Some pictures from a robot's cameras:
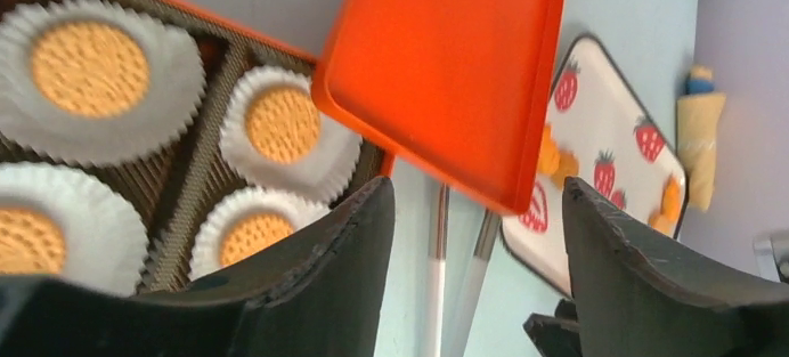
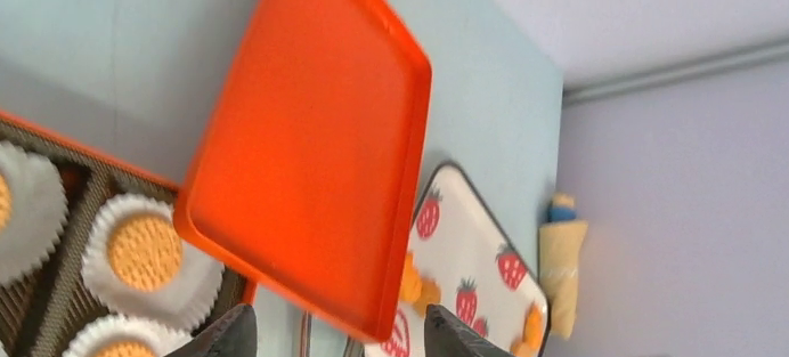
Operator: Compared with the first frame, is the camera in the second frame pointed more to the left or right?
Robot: right
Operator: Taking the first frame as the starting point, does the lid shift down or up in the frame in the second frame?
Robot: down
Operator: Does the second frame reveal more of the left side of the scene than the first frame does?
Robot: no
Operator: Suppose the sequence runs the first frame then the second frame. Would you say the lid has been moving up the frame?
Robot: no
